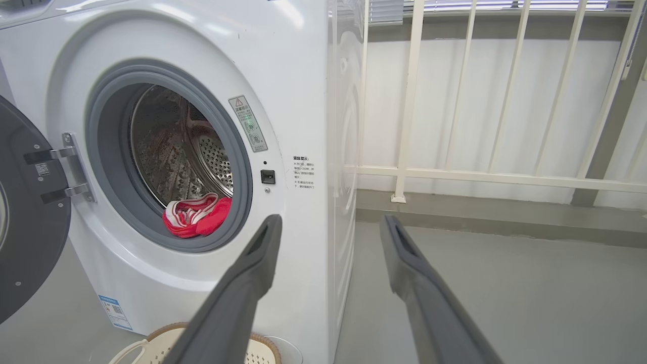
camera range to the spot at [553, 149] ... 45.9 in
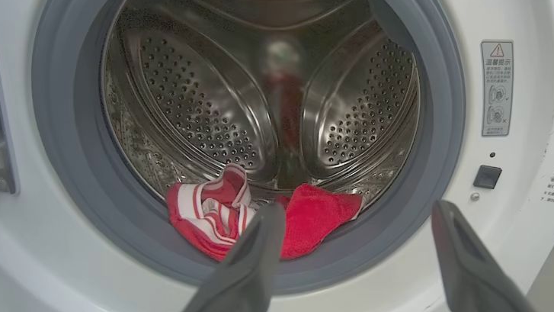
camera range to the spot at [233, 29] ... 25.2 in
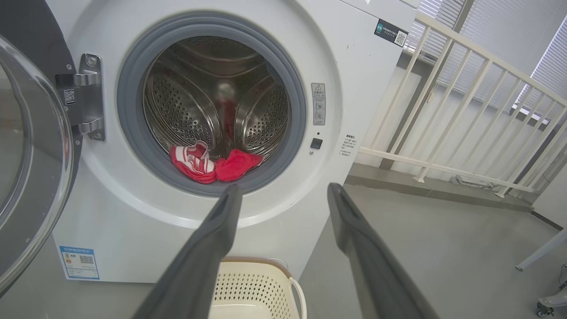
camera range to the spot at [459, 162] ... 72.6 in
